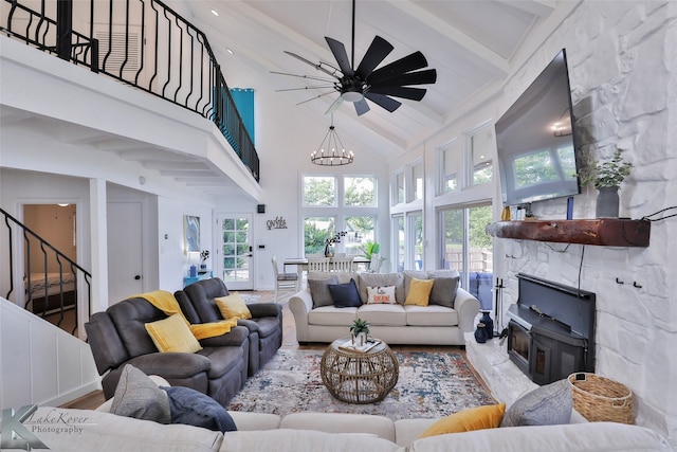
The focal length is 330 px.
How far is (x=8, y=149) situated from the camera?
2633mm

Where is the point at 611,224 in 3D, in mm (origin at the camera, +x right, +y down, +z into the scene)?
(1468, -6, 1782)

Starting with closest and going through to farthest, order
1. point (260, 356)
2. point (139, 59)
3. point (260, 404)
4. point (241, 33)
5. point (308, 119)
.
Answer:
point (260, 404) < point (260, 356) < point (139, 59) < point (241, 33) < point (308, 119)

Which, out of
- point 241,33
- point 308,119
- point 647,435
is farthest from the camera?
point 308,119

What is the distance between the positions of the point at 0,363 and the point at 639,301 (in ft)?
14.0

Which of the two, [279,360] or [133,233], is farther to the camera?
[133,233]

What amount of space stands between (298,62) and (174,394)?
560cm

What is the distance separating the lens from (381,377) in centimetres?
284

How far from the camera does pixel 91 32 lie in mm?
2318

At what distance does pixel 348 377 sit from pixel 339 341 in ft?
1.39

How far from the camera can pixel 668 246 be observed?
166 cm

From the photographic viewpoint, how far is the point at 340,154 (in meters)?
8.45

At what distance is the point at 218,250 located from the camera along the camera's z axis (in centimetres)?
825

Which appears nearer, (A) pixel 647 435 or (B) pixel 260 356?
(A) pixel 647 435

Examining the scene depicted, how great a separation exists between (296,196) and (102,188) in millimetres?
5130

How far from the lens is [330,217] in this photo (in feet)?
27.7

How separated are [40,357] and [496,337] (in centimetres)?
418

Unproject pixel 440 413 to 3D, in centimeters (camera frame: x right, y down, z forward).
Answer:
(83, 152, 269)

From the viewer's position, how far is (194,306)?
3314 mm

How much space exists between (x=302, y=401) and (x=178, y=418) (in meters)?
1.75

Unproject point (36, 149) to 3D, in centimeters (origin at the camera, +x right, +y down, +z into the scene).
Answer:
(-258, -65, 283)

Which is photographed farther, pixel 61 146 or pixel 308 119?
pixel 308 119

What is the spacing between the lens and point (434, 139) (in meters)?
5.63
